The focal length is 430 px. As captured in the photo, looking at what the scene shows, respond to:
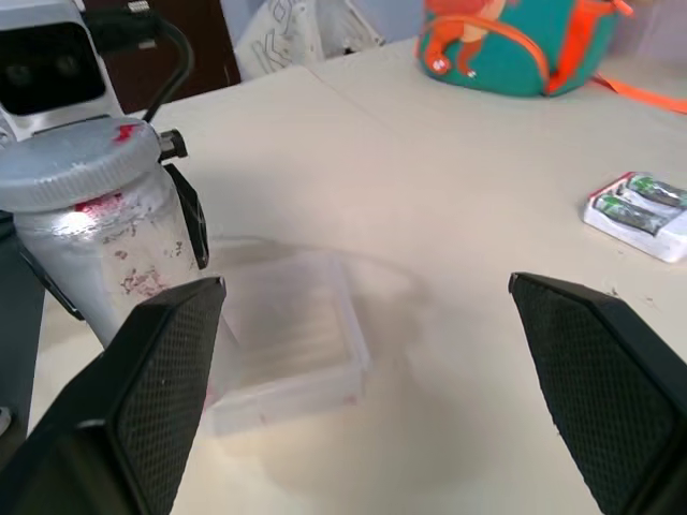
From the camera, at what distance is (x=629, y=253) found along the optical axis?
0.318m

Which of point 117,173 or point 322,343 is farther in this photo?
point 322,343

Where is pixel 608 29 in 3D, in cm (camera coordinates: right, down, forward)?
(30.5, -25.7, 48.0)

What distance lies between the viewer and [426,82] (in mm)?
614

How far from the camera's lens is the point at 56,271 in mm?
135

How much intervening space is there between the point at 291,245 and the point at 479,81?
1.218ft

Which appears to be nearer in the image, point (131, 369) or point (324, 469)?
point (131, 369)

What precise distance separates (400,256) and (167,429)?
0.926ft

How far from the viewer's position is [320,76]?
678mm

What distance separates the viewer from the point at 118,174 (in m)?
0.124

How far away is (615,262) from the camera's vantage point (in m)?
0.313

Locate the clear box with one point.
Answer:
(288, 340)

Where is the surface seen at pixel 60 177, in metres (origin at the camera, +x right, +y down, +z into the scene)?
(-0.077, -0.021, 0.115)

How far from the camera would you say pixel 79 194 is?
119 millimetres

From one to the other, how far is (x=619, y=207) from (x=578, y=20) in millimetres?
269

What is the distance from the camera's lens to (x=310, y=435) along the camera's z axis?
9.28 inches

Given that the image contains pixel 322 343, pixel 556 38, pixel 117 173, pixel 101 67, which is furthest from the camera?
pixel 556 38

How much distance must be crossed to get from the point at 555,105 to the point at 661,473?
1.793 ft
